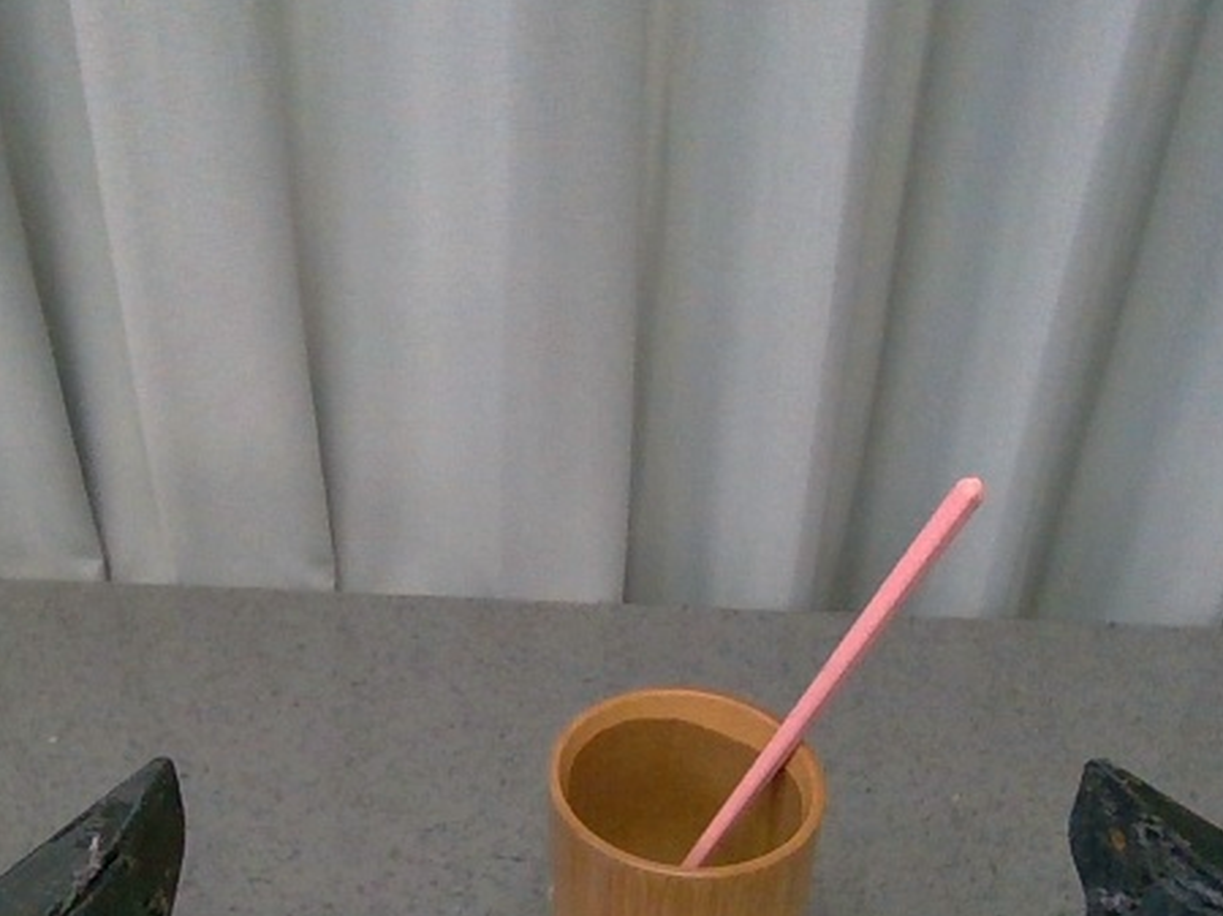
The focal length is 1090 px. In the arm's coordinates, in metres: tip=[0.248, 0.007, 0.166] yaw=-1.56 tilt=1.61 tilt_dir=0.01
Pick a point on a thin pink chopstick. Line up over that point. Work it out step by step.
Thin pink chopstick: pixel (846, 656)
Where the gripper would land: below the picture
Error right in the picture ~ 0.084 m
Error up in the picture ~ 0.183 m
Picture right, in the arm's axes = (cos(yaw), sin(yaw)) = (cos(-1.56), sin(-1.56)) = (0.011, -1.000)
Picture up, in the arm's axes = (-sin(yaw), cos(yaw)) = (1.000, 0.011)
Move = error right * picture right + error up * picture up = 0.084 * (0.011, -1.000) + 0.183 * (1.000, 0.011) = (0.184, -0.082) m
New position = tip + move = (0.248, 0.007) + (0.184, -0.082) = (0.432, -0.075) m
Distance to move = sqrt(0.184**2 + (-0.082)**2) = 0.201 m
Lined up to begin with (within 0.02 m)? 0.201 >= 0.02, so no
